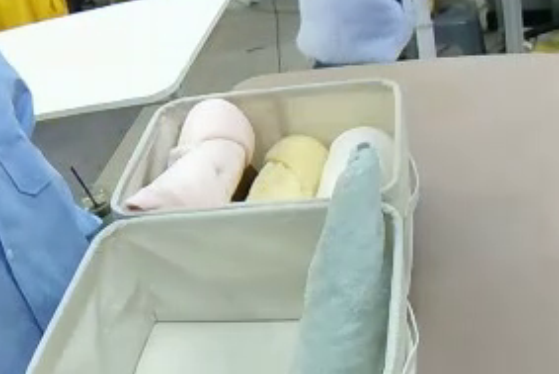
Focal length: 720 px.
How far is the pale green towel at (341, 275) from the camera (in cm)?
56.5
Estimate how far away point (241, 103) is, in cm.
81.1
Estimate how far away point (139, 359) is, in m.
0.72
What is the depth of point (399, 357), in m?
0.49
